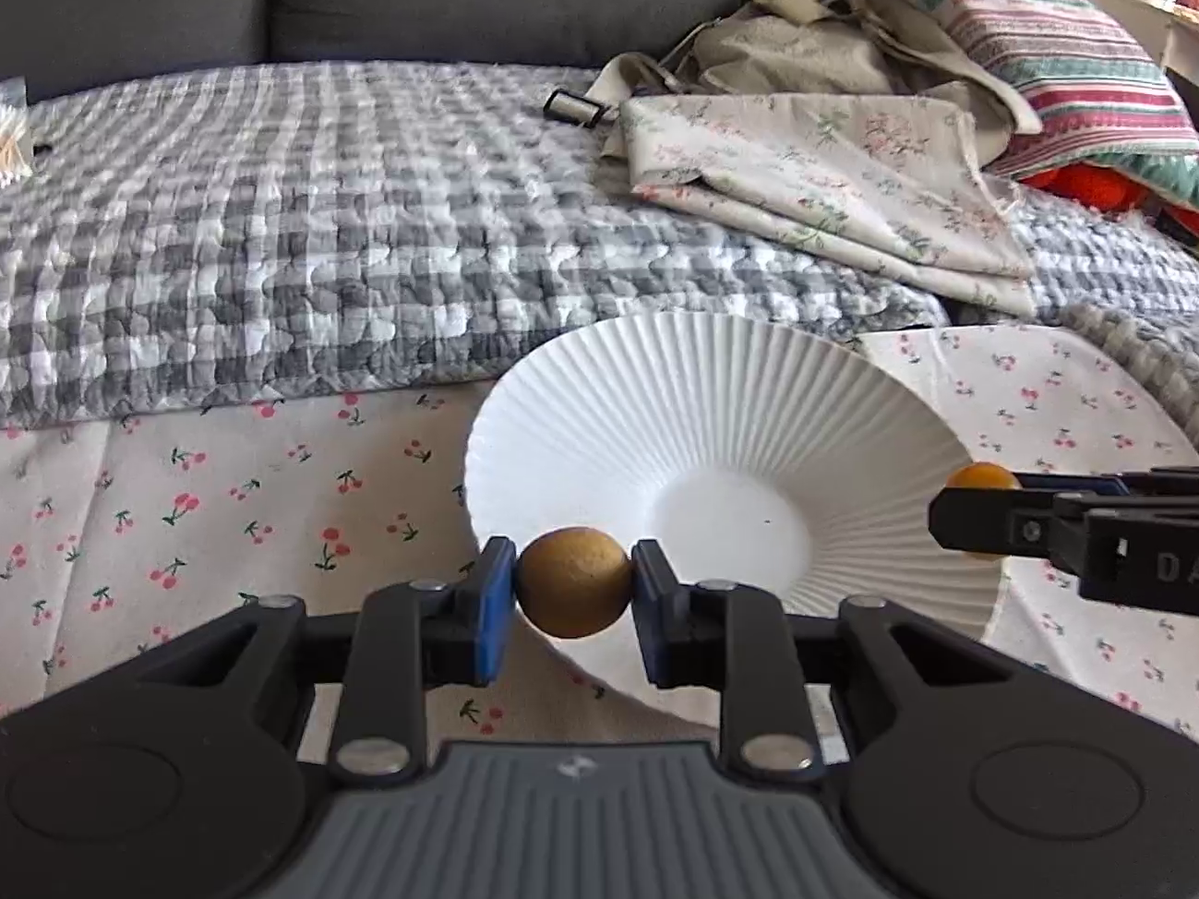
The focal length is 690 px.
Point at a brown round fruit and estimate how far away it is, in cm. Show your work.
Position in the image: (575, 581)
Edges: (573, 527), (573, 638)
Size in pixels = 638 - 527 = 111 px
Physical size ≈ 2.3 cm
Distance from the camera = focal length · physical size / size in pixels = 690 · 2.3 / 111 = 14.3 cm
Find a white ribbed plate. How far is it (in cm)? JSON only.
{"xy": [775, 461], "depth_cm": 30.2}
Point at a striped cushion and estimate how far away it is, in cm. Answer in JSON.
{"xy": [1109, 107], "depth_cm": 47.5}
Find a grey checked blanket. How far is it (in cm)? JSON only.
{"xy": [221, 236], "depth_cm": 32.4}
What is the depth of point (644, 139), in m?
0.442
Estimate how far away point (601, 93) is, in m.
0.616
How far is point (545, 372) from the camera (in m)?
0.295
